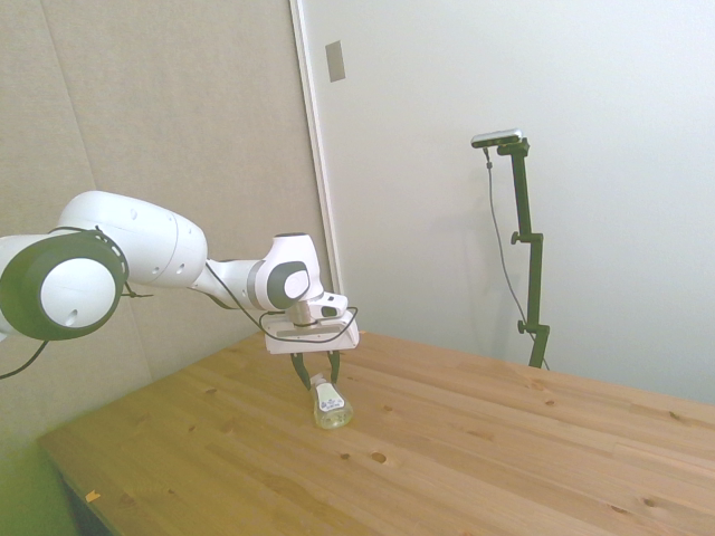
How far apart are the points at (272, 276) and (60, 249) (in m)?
0.375
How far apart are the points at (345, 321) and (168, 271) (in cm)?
39.0
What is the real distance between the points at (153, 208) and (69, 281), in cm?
17.9
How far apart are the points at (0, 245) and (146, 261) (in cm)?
14.5
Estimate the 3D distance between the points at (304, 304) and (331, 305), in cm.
5.3
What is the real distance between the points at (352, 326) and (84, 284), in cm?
53.9
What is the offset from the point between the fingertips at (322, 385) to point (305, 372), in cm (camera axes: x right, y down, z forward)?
-3.6, -3.1, -0.6
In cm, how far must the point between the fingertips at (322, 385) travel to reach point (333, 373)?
5.0
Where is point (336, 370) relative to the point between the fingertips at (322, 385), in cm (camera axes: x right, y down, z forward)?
3.3, -4.1, -3.0
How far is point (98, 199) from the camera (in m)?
0.515
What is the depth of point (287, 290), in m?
0.783
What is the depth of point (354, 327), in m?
0.900
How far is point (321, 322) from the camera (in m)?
0.889
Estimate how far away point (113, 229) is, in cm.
51.2
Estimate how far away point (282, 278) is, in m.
0.773
